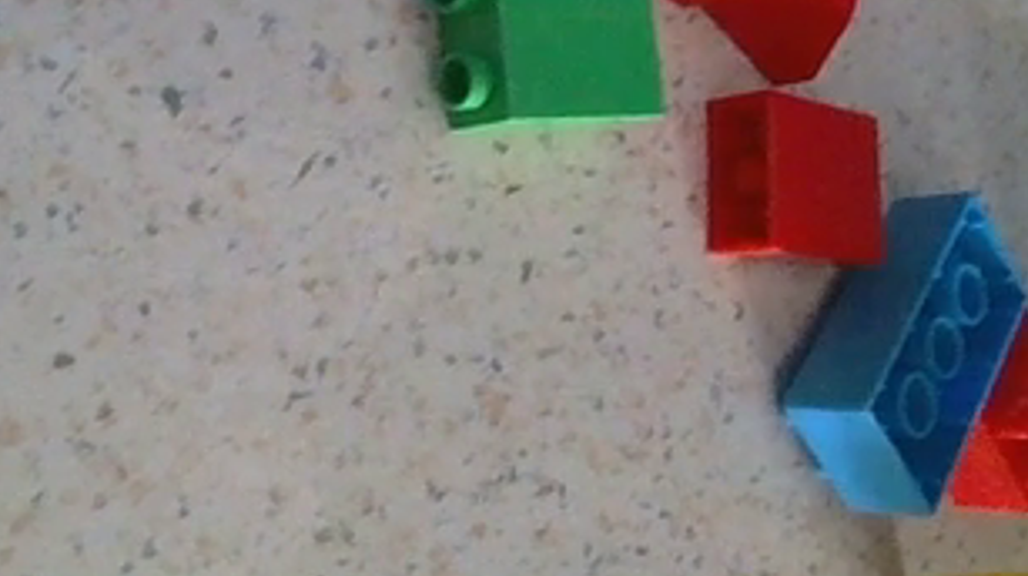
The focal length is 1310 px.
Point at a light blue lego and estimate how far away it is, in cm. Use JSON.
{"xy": [892, 380], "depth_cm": 25.7}
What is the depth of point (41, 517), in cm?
16.9
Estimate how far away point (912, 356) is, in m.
0.263
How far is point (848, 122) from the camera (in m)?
0.267
